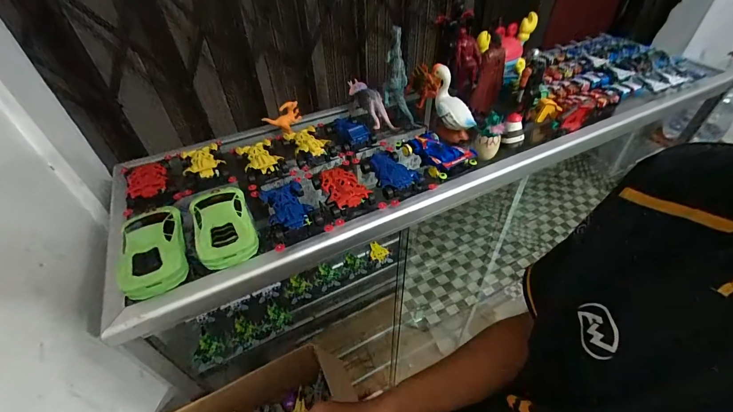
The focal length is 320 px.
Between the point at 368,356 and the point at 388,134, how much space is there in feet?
2.907

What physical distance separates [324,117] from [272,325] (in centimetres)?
47.6

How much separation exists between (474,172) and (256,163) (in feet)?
1.300

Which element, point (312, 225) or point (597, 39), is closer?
point (312, 225)

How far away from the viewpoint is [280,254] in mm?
454

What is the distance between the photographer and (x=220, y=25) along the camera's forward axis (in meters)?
0.738

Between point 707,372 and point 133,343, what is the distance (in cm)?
62.0

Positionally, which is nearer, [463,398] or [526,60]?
[463,398]

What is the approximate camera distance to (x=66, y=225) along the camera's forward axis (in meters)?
0.553

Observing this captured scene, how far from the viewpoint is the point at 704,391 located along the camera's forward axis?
28.8 cm

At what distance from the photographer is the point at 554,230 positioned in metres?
1.871

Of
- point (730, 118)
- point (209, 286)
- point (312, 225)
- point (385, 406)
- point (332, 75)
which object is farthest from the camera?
point (730, 118)

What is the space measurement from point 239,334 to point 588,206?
7.364 feet

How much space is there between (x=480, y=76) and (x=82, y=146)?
33.24 inches

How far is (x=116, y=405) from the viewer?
0.470m

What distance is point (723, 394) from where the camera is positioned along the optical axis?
281 mm

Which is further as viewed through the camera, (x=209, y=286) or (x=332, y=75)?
(x=332, y=75)

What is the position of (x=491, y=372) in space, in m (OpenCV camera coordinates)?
(0.156, 0.208, 0.401)

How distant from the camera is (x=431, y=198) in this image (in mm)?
540

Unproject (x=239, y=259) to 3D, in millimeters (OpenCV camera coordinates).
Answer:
(-177, 75, 447)

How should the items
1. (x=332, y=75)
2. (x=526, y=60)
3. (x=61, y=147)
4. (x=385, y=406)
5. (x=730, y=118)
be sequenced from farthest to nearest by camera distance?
1. (x=730, y=118)
2. (x=332, y=75)
3. (x=526, y=60)
4. (x=61, y=147)
5. (x=385, y=406)

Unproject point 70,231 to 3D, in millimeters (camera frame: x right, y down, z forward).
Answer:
(-516, 45, 560)

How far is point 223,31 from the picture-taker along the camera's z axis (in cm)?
74.7
